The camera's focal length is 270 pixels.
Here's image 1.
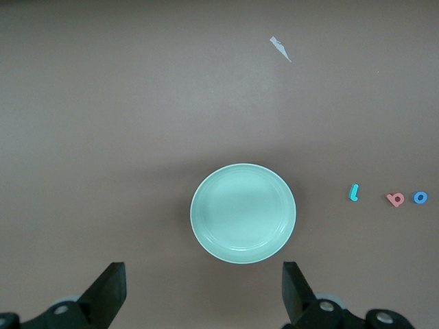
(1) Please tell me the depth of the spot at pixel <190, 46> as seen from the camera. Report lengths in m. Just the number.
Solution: 0.470
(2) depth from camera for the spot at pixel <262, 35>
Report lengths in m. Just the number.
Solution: 0.467
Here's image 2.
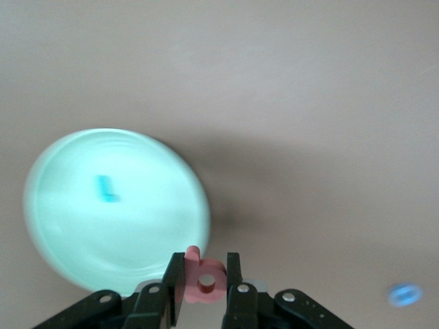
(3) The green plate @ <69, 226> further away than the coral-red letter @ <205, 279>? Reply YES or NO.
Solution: YES
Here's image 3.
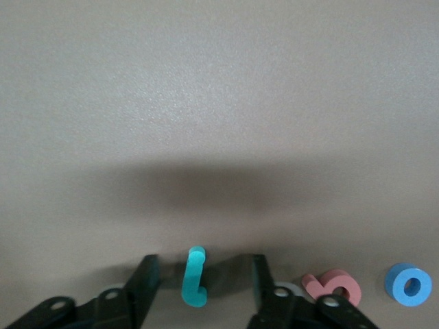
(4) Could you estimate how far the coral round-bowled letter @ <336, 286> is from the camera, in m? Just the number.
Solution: 0.156
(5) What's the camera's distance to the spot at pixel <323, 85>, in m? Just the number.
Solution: 0.149
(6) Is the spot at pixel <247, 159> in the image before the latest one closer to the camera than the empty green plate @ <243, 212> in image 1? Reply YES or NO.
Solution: YES
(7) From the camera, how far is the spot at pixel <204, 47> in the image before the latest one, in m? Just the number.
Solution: 0.269
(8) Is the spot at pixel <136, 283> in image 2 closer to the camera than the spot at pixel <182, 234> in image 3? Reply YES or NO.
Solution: NO
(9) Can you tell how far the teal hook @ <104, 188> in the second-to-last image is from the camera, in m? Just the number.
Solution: 0.302
